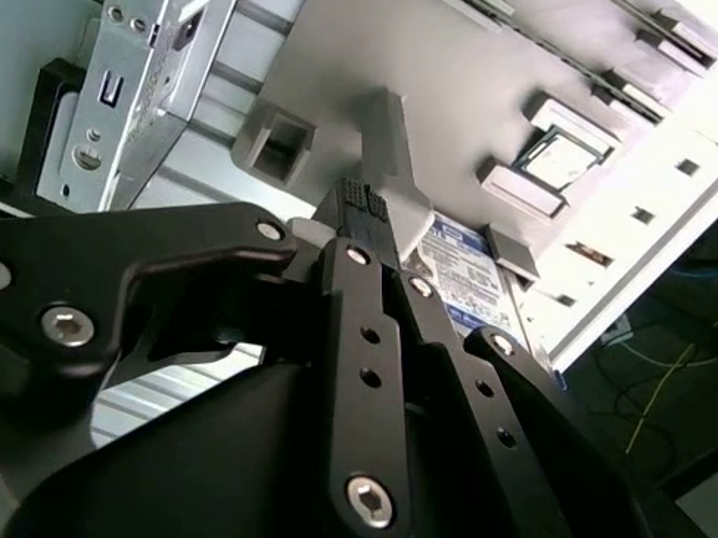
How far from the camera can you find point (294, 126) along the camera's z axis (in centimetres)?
34.7

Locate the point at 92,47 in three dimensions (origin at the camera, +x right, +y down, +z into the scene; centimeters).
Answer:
(-8.7, -7.2, 18.3)

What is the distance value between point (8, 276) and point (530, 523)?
0.072 meters

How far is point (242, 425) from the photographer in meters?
0.076

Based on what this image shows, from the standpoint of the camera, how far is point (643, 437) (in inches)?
66.78

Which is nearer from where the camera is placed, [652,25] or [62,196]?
[62,196]

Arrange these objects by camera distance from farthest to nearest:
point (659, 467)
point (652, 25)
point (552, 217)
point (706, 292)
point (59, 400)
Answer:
point (659, 467) > point (706, 292) > point (552, 217) > point (652, 25) > point (59, 400)

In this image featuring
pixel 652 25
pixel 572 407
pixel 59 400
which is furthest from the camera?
pixel 652 25

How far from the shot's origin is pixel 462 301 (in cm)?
30.8

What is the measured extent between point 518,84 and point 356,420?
1.016 ft

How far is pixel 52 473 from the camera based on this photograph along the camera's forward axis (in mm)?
59

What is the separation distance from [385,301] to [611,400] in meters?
1.673

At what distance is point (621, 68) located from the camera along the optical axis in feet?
1.107

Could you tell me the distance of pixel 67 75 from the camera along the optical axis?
180mm

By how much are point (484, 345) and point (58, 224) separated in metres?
0.082

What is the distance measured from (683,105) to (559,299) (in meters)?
0.154

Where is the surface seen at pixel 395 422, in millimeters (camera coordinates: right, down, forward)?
(5, 21, 80)

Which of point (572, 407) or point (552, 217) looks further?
point (552, 217)

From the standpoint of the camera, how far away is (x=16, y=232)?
0.079m

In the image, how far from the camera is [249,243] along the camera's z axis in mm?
107

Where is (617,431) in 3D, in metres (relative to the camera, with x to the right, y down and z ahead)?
(0.723, 0.456, 1.689)

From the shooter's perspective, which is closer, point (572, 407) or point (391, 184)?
point (572, 407)

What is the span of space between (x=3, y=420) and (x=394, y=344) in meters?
0.058
